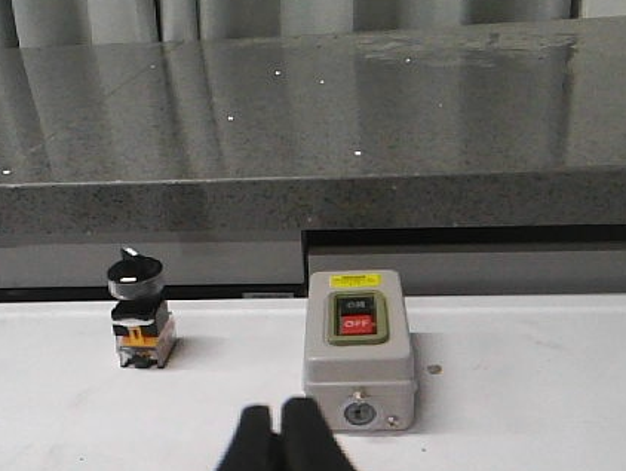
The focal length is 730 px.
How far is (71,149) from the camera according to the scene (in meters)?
0.581

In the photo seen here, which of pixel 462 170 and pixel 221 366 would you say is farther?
pixel 462 170

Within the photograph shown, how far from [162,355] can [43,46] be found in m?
0.792

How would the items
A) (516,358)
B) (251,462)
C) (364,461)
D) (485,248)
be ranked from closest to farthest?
1. (251,462)
2. (364,461)
3. (516,358)
4. (485,248)

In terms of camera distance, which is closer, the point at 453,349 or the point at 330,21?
the point at 453,349

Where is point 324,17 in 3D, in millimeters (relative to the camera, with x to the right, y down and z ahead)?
(15, -316, 1075)

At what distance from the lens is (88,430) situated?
0.406m

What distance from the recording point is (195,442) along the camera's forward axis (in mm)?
395

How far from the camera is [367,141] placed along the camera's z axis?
56.2cm

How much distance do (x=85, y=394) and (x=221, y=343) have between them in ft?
0.308

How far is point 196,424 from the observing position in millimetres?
408

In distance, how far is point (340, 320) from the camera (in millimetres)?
404

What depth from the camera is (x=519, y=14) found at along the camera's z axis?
3.507 ft

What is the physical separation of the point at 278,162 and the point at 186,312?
12.7cm

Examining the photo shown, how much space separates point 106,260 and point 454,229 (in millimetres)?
253

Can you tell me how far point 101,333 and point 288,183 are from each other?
16.7 centimetres

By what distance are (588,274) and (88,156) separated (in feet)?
1.238

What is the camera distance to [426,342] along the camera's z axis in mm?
475

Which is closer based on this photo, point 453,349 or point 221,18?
point 453,349

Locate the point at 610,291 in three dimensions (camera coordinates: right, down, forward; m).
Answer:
(0.207, 0.040, 0.525)

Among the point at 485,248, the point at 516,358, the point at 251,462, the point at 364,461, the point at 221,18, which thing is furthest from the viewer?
the point at 221,18

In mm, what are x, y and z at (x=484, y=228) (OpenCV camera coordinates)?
(117, -5, 511)

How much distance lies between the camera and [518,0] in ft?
3.488
